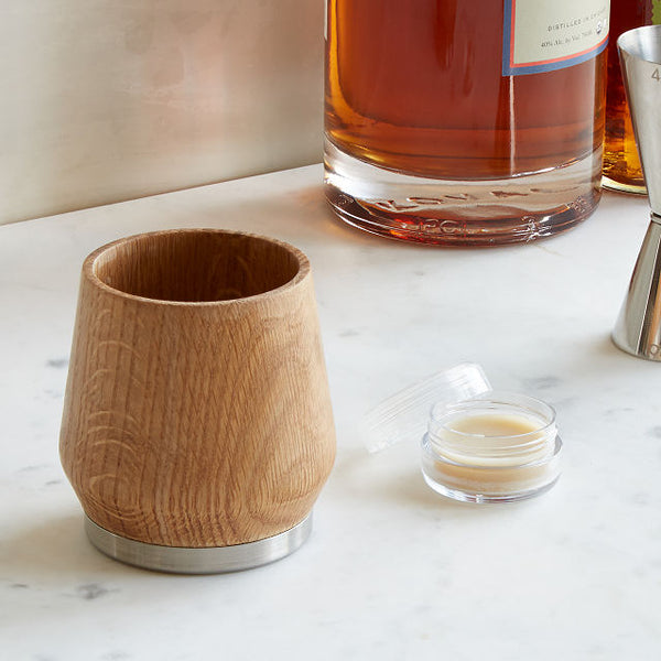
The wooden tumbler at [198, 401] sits 53.9 centimetres from the camera.
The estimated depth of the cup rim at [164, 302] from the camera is 53.5 centimetres.
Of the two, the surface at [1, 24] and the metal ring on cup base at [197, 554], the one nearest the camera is the metal ring on cup base at [197, 554].
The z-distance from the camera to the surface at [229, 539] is 56.5 centimetres.
